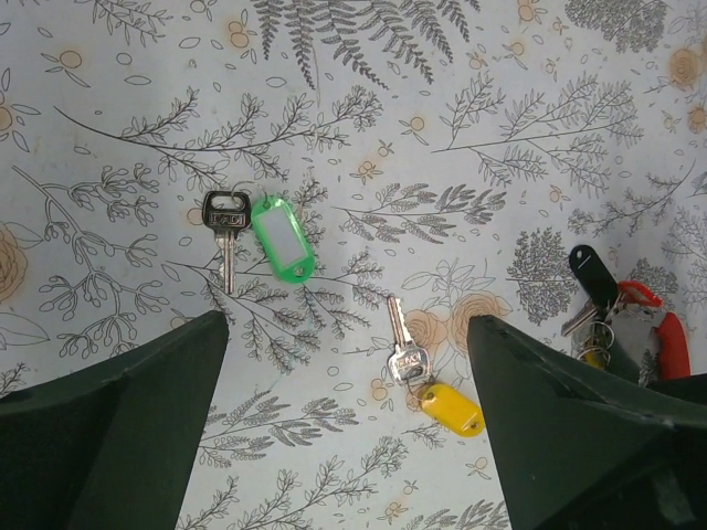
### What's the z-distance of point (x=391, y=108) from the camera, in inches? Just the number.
9.7

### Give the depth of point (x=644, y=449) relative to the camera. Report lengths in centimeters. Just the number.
6.1

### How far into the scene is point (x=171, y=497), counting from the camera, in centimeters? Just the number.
10.7

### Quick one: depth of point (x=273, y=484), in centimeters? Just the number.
23.4

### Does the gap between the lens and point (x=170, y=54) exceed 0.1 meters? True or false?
True

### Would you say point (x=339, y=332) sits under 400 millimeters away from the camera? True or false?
True

